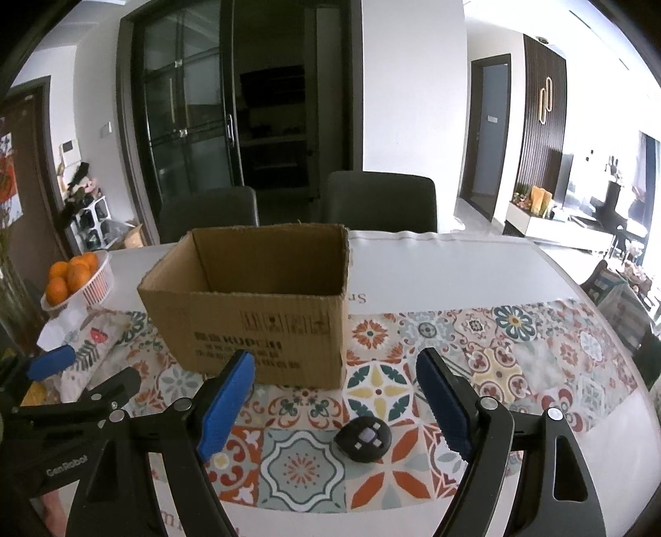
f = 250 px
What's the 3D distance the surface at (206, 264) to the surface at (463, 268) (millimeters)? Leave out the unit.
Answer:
507
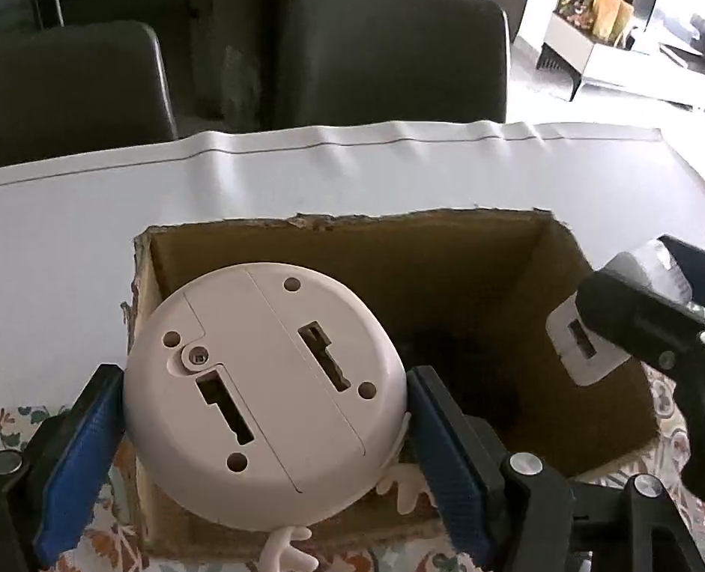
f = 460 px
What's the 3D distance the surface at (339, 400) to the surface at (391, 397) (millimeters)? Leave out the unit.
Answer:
13
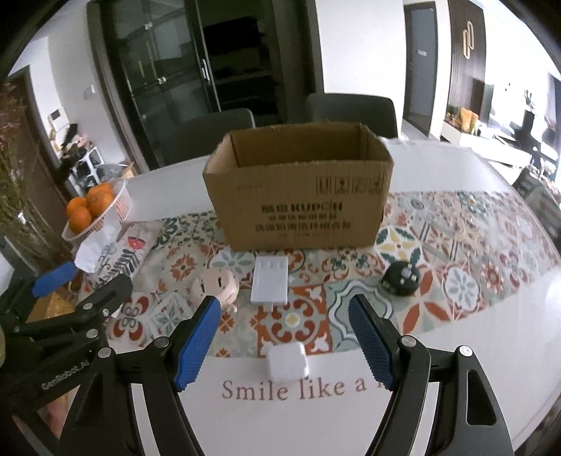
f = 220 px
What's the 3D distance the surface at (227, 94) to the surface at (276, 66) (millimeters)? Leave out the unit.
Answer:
442
